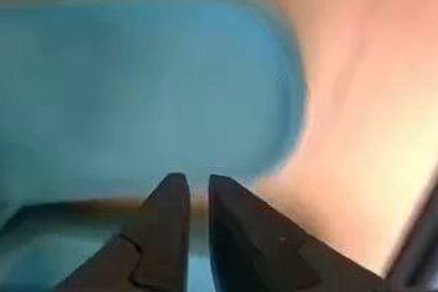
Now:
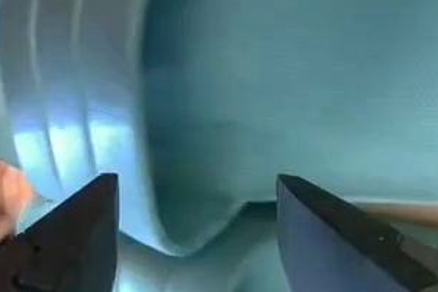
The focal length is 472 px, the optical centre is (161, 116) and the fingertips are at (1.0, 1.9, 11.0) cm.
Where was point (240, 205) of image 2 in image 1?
[15, 209]
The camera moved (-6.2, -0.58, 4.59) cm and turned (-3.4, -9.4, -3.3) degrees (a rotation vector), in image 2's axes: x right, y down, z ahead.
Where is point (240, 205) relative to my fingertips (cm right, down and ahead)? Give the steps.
Same point in image 1: (15, 209)
Lens distortion: small
Without the rotation = (15, 209) rotated by (3.4, 9.4, 3.3) degrees = (93, 171)
Shift in x = 93 - 240 = -147 px
Pixels from centre = 93 - 161 = -68 px
Depth = (focal length × move right - pixels from centre × move ahead) / shift = (472 × (-6.2) - (-68) × 4.59) / (-147) = (-2926.4 - (-312.12)) / (-147) = -2614.28 / (-147) = 17.8 cm
Right of the camera = (x - centre x) × depth / focal length = (240 - 161) × 17.8 / 472 = 3.0 cm
Down from the camera = (y - centre y) × depth / focal length = (205 - 116) × 17.8 / 472 = 3.4 cm
From the fingertips = (right, down, depth) - fingertips = (3.0, 3.4, 17.8) - (1.0, 1.9, 11.0) = (2.0, 1.5, 6.8) cm
If I closed now, would that point be between the fingertips? no
